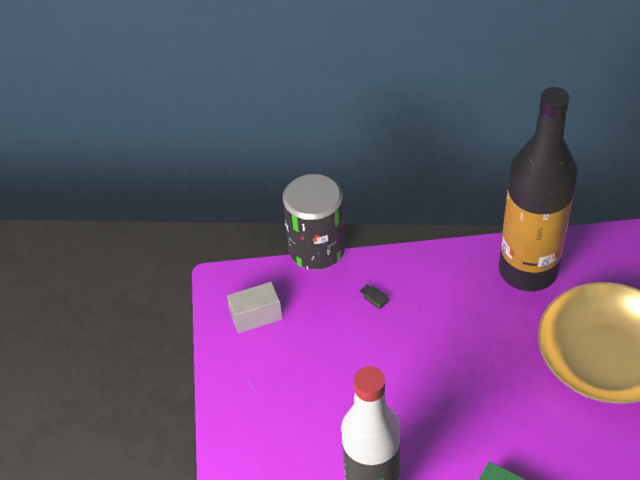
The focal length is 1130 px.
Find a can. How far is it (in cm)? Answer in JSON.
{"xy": [314, 221], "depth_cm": 138.0}
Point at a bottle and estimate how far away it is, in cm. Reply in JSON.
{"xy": [539, 200], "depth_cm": 128.9}
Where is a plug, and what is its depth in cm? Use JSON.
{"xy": [374, 296], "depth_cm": 141.9}
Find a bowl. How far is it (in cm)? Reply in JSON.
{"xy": [595, 341], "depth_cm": 136.8}
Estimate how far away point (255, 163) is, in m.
1.882
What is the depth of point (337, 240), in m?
1.430
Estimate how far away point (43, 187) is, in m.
1.961
